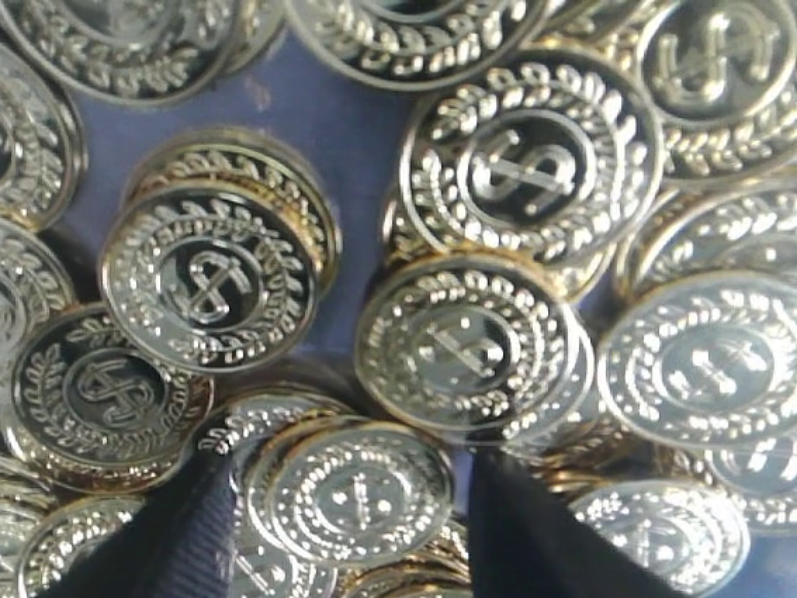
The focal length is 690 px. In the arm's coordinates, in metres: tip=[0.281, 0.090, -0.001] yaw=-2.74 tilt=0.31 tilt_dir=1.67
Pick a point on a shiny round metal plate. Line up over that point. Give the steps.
Shiny round metal plate: at (679, 528)
Going straight down, the gripper lands at: (354, 498)
Offset right in the image ≈ 0.055 m
Offset up in the image ≈ 0.001 m
Image right, in the arm's axes = (cos(yaw), sin(yaw)) = (cos(-2.74), sin(-2.74)) = (-0.920, -0.391)
Image up, in the arm's axes = (-sin(yaw), cos(yaw)) = (0.391, -0.920)
Move = offset right × image right + offset up × image up = 0.055 × (-0.920, -0.391) + 0.001 × (0.391, -0.920) = (-0.050, -0.022) m
Target = tip + move = (0.281, 0.090) + (-0.050, -0.022) = (0.231, 0.068) m
Length of the move = √((-0.050)² + (-0.022)²) = 0.055 m
Already lined up (within 0.02 m)? 0.055 ≥ 0.02, so no
